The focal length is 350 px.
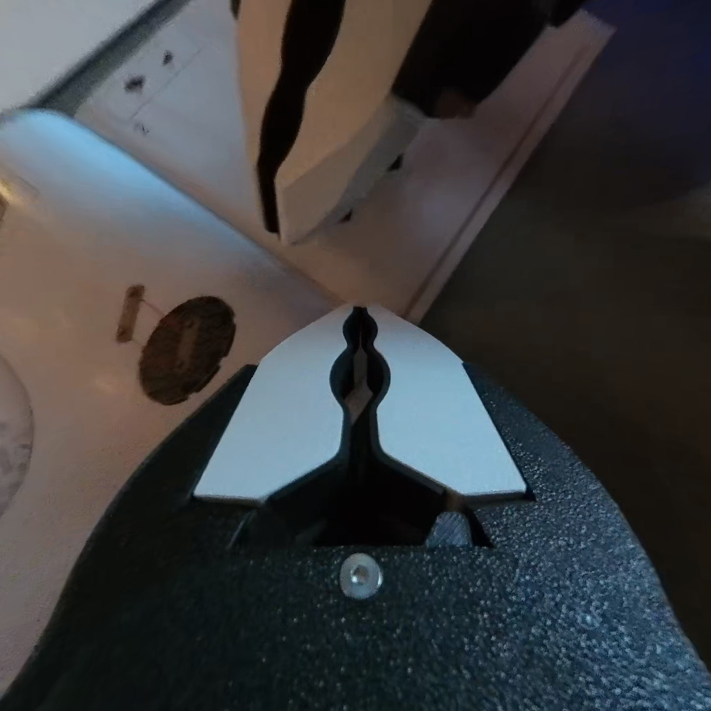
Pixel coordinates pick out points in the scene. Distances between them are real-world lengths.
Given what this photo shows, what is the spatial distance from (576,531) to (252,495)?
0.183 ft

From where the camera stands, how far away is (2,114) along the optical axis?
0.145m

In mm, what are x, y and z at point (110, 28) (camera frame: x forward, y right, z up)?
(151, -111, 150)

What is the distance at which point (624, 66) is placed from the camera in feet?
0.538

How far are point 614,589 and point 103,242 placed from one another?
0.186m

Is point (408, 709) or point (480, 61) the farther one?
point (480, 61)

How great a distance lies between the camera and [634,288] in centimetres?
15.4

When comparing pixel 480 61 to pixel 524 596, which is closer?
pixel 524 596

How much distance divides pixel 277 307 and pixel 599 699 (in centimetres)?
13.1

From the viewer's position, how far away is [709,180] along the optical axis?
160 millimetres

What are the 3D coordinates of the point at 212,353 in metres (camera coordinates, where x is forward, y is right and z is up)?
(0.142, -0.057, 0.002)

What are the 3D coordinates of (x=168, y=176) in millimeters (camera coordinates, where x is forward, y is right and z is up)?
(148, -80, 78)

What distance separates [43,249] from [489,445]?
7.08 inches

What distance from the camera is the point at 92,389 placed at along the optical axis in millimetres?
139

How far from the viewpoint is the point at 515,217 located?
15.4cm

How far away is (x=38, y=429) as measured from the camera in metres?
0.136

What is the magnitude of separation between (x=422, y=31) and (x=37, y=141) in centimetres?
17.2

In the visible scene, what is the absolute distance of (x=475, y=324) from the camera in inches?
5.87

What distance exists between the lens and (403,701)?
42 mm

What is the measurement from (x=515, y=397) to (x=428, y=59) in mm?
123
